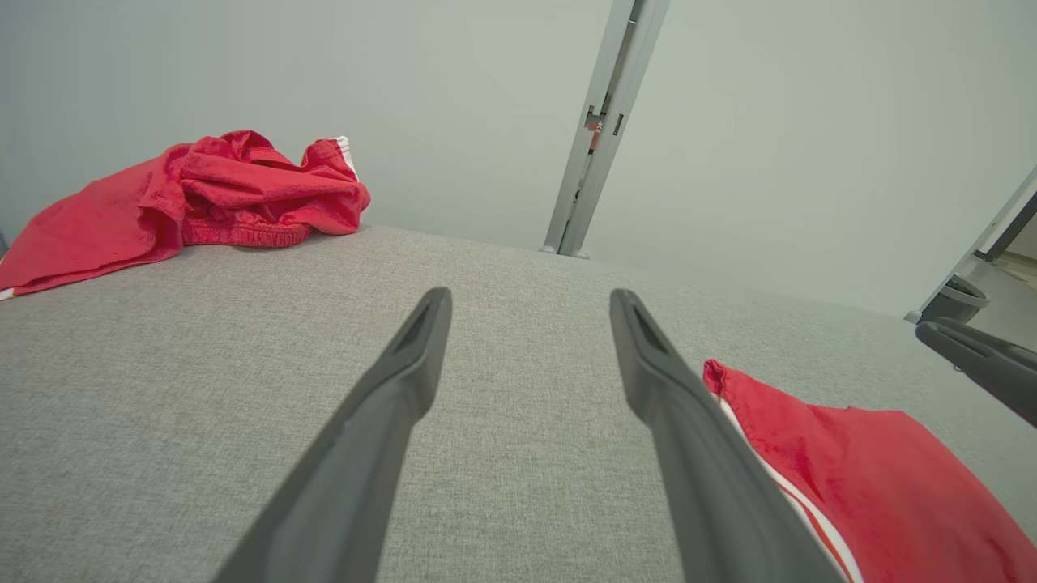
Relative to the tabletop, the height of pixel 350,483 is 137 mm.
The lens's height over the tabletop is 199 mm.
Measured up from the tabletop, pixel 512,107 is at 85 mm.
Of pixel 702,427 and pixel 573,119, pixel 573,119 is lower.
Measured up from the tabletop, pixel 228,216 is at 17 mm.
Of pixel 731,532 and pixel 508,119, pixel 731,532 is higher.
